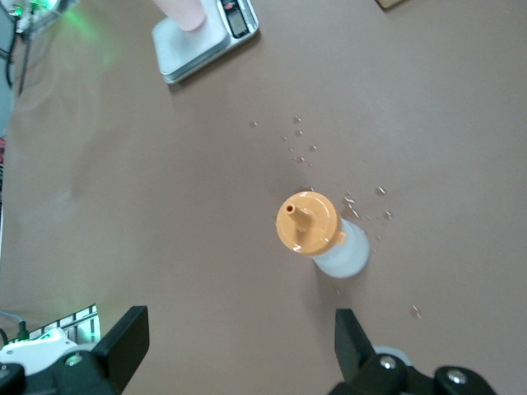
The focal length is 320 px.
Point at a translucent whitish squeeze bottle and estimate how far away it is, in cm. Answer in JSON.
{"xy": [311, 228], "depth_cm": 25.9}
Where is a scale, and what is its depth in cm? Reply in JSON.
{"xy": [184, 53], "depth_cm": 57.7}
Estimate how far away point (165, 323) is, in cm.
47.4
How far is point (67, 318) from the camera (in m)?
0.556
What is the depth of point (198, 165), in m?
0.535
